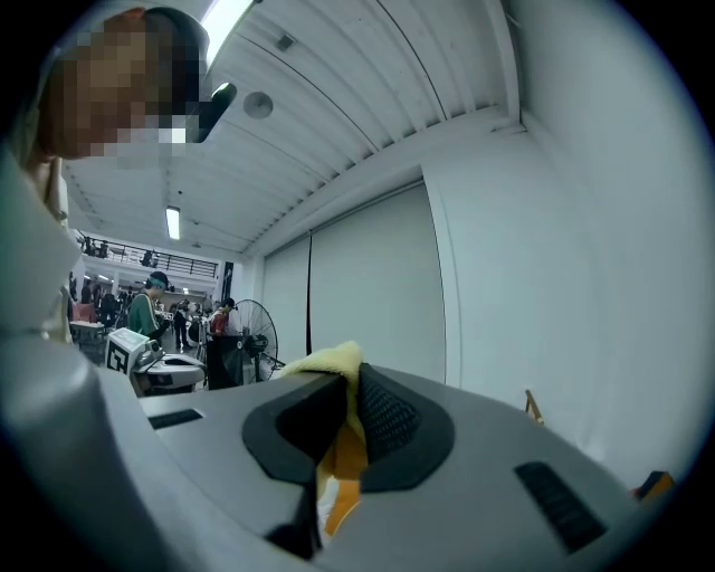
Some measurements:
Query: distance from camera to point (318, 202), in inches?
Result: Approximately 79.6 in
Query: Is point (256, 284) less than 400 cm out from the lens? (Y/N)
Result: Y
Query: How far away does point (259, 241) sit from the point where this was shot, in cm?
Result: Approximately 303.5 cm
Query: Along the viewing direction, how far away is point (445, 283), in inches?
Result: Approximately 43.8 in
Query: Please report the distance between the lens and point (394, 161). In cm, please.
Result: Approximately 143.5 cm
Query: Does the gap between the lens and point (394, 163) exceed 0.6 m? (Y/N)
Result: Y
